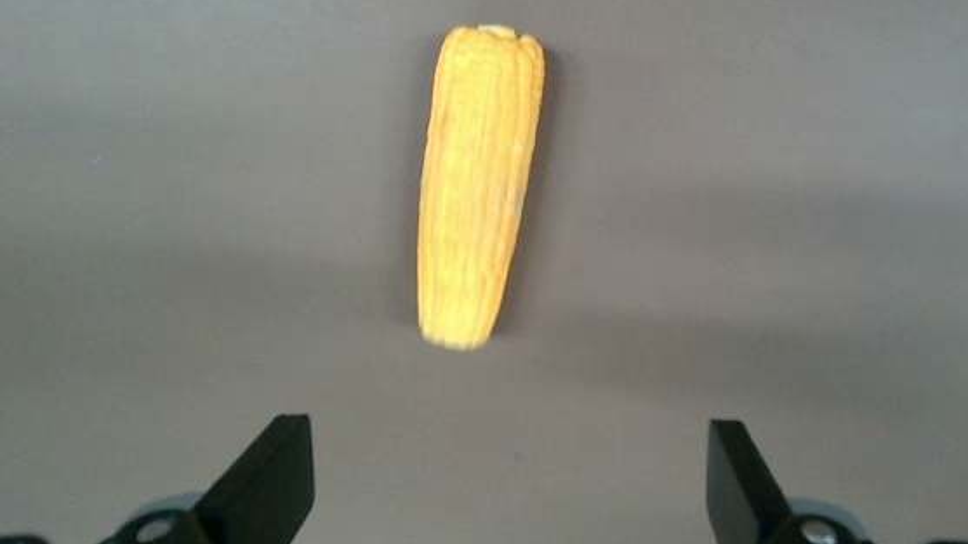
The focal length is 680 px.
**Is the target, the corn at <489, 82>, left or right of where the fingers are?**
Left.

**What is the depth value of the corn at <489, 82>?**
29.8 cm.

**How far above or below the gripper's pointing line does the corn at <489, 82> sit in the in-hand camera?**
Up: 9.1 cm.

